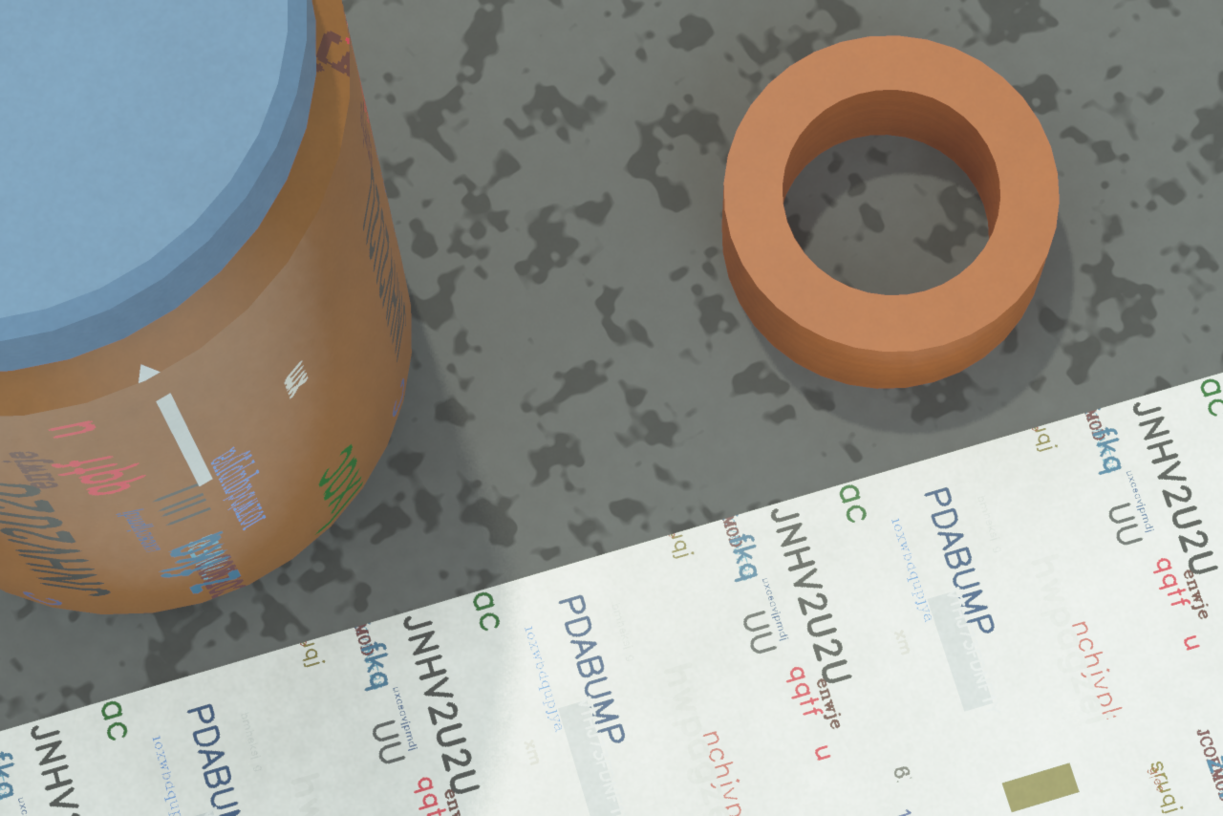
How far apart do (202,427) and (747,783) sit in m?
0.113

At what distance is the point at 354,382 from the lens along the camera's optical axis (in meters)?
0.471

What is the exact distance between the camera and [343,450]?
1.592ft

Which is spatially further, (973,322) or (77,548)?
(973,322)

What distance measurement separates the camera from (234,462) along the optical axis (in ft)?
1.477

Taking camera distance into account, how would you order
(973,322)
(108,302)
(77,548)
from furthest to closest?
(973,322) → (77,548) → (108,302)

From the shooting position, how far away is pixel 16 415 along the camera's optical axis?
0.403 m

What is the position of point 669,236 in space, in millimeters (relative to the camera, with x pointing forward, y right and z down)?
(525, 9, -26)

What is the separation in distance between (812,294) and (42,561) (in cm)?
11.7

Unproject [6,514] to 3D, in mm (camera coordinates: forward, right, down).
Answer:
(449, -79, 14)

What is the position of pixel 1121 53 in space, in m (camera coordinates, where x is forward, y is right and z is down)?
(0.532, 0.079, -0.055)

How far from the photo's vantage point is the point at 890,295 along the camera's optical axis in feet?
1.646

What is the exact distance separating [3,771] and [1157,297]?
186 millimetres

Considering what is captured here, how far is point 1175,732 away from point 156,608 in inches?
5.88

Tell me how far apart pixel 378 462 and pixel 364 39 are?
0.068 m

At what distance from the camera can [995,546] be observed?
0.511 m

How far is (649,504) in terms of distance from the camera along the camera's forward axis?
513 mm

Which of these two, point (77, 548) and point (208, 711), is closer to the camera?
point (77, 548)

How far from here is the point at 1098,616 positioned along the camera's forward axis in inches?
19.98

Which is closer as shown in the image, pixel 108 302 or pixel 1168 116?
pixel 108 302

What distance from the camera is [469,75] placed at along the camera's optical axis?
53.3 centimetres

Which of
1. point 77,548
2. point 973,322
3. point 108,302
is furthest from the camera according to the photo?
point 973,322
